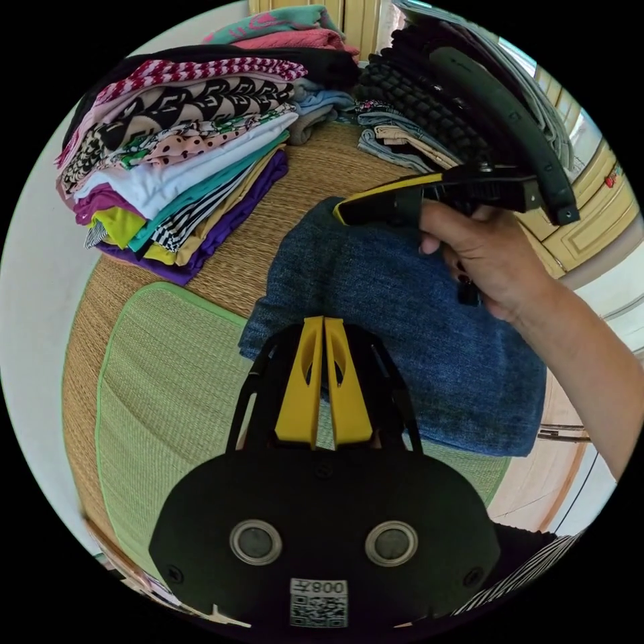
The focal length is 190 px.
estimated depth of point (196,204) ... 257 mm
estimated 3D distance, point (276,222) to point (305,479) ... 450 mm
distance between point (196,204) and point (276,198) ... 205 mm
distance from camera to point (214,210) ... 306 mm
point (346,186) depth from viewpoint ... 409 mm
nearer to lens (point (276,222) / point (305,479)) ... point (305,479)
3D distance between point (346,186) and point (214,210) ... 327 mm
point (207,446) observed depth ... 272 mm
